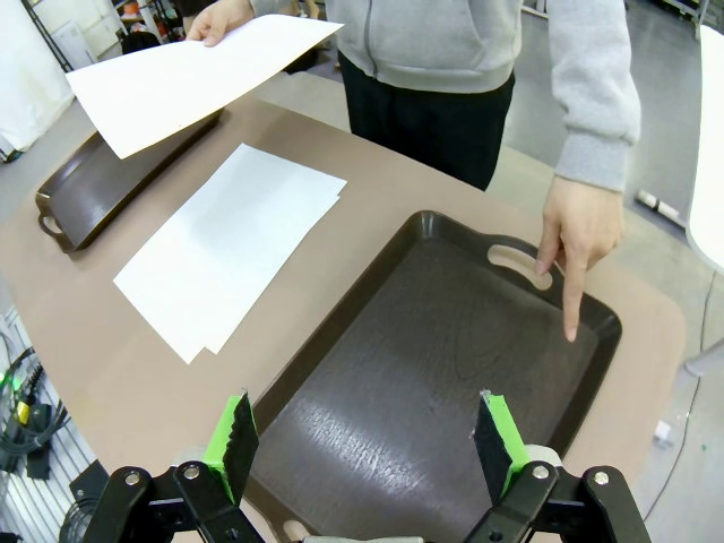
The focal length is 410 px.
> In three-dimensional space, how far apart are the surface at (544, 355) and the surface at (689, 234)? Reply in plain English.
The direct distance between the surface at (544, 355) and the surface at (689, 234) works out to 0.359 meters.
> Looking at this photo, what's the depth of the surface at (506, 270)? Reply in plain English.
The camera's distance to the surface at (506, 270) comes out to 0.470 meters.
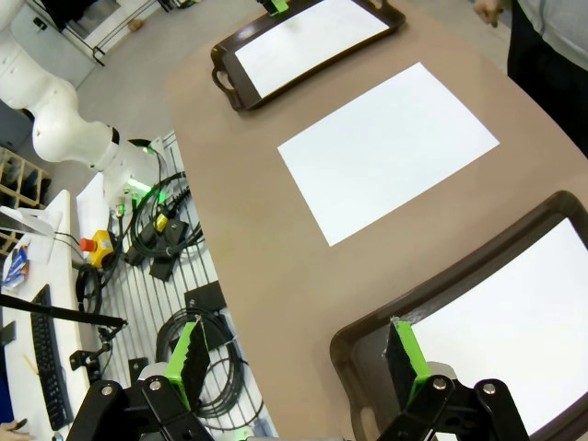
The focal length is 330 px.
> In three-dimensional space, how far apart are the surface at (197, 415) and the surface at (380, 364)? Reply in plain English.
The direct distance between the surface at (197, 415) and the surface at (380, 364) works out to 0.434 meters.
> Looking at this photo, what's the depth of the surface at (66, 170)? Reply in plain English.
The camera's distance to the surface at (66, 170) comes out to 2.604 meters.
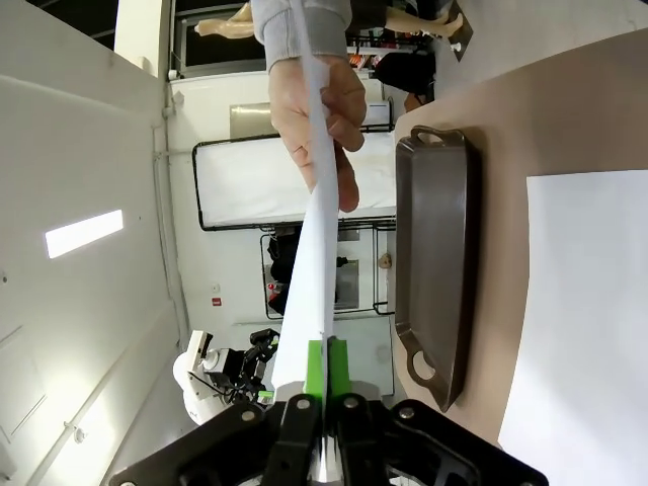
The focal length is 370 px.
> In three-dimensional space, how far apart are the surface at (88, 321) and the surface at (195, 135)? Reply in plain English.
The direct distance between the surface at (88, 321) and the surface at (195, 135) works out to 2.516 meters.
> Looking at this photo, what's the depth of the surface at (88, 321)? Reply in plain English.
The camera's distance to the surface at (88, 321) comes out to 2.291 meters.
